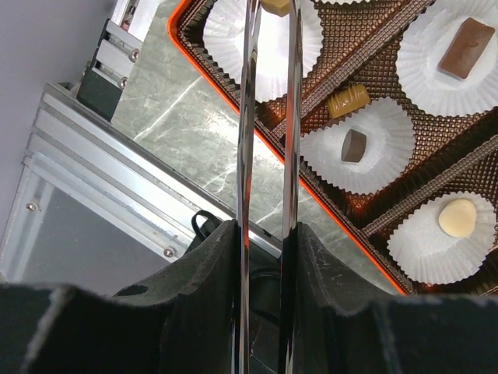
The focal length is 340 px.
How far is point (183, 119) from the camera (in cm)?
31.2
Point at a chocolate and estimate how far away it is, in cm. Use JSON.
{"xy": [474, 34], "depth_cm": 22.7}
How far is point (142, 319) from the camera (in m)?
0.04
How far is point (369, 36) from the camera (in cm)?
23.8
